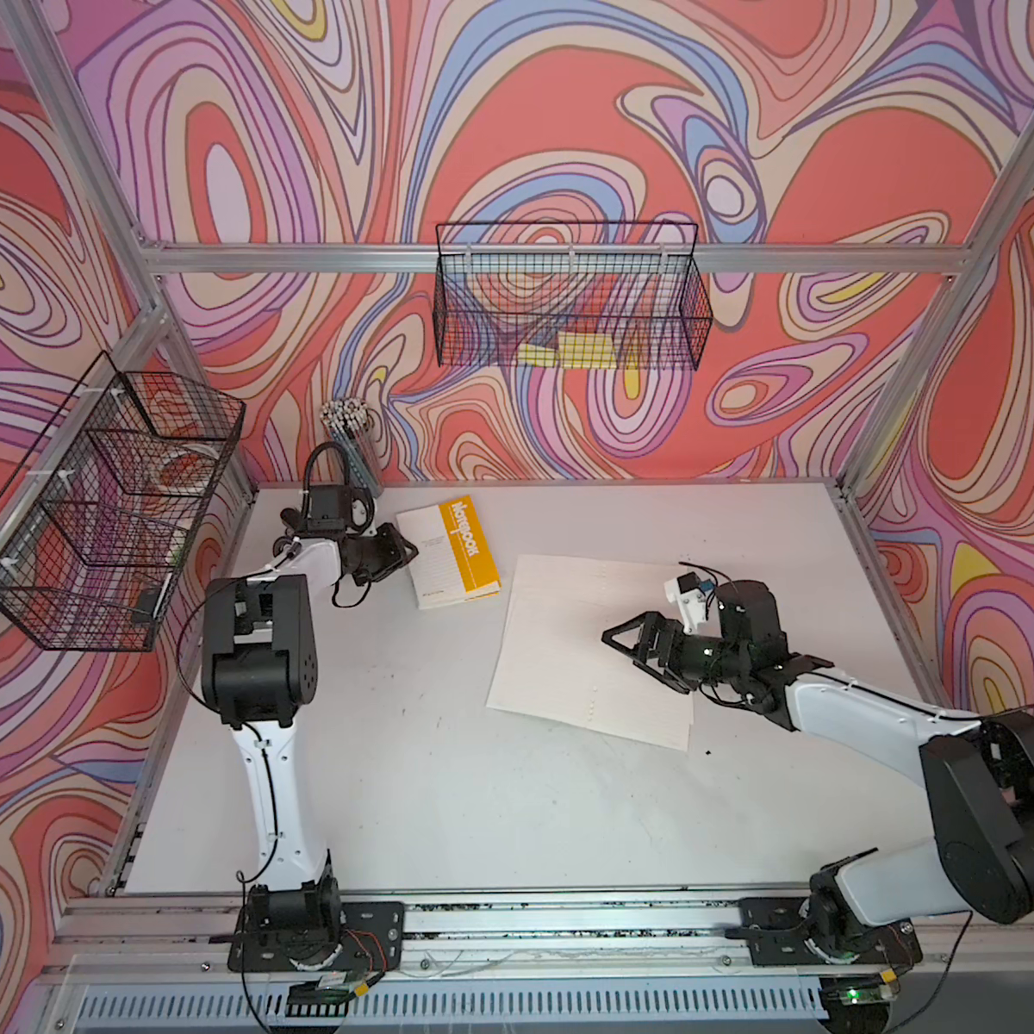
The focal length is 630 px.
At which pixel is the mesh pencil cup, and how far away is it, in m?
(349, 419), 1.067 m
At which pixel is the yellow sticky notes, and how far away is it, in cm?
(569, 351), 83.7 cm
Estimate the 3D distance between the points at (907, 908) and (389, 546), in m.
0.746
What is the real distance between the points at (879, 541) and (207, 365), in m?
1.236
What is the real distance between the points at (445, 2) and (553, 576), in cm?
77.3
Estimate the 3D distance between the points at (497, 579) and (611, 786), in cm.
37.9
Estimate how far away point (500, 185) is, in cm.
86.4
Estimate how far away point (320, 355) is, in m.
1.050
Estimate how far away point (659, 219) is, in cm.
90.1
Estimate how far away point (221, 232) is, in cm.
89.2
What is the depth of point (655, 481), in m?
1.251
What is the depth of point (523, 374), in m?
1.091
